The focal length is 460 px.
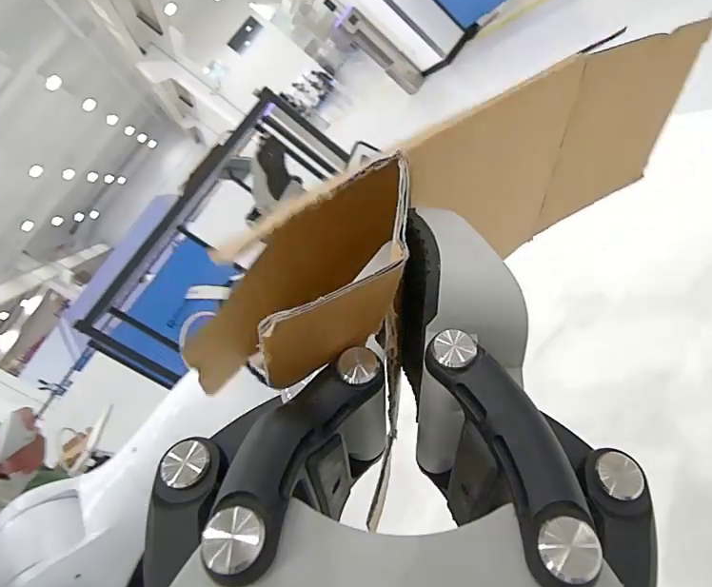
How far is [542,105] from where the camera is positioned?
0.146 metres

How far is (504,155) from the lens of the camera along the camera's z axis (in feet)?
0.502

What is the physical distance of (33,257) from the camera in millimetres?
5983

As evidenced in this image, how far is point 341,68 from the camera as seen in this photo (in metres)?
5.156

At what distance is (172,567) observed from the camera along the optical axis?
0.071m

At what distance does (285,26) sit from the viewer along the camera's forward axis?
5288 mm

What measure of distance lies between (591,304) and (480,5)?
436.1cm

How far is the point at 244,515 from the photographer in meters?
0.068

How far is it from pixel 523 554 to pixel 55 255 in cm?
711.7

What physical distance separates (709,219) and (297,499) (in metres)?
0.420

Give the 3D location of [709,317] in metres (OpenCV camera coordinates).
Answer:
(0.259, 0.022, 0.311)

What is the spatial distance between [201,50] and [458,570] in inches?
252.25

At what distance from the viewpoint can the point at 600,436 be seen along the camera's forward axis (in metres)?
0.348

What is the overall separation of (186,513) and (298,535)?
0.019m

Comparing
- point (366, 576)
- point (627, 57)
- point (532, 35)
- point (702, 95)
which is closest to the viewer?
point (366, 576)

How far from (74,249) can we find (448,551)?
7.058 m

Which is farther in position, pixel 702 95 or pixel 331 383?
pixel 702 95

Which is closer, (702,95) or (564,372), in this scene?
(564,372)

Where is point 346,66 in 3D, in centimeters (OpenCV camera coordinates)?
(-21.8, -266.1, 513.1)

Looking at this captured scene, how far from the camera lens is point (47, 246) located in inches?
236.44

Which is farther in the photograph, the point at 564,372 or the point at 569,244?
the point at 569,244

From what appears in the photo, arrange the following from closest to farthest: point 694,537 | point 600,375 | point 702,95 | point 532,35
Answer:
point 694,537 → point 600,375 → point 702,95 → point 532,35

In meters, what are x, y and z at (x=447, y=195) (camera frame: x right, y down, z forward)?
(0.028, -0.033, 0.150)
